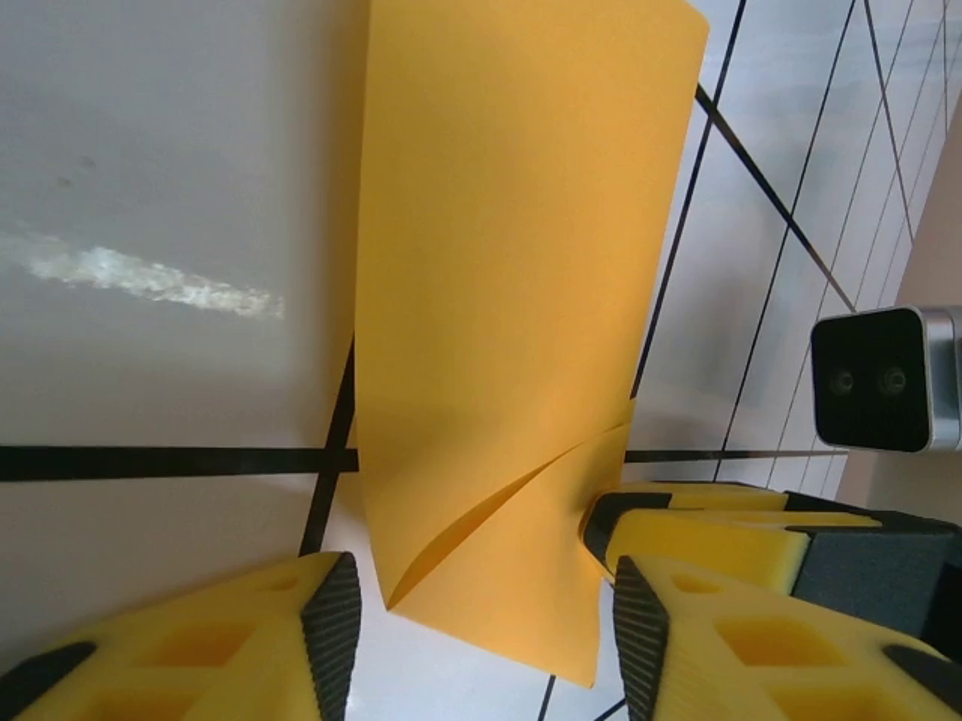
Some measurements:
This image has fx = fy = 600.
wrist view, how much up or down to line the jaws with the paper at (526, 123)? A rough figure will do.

Up 6 cm.

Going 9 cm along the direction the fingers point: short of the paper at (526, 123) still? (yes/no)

No.

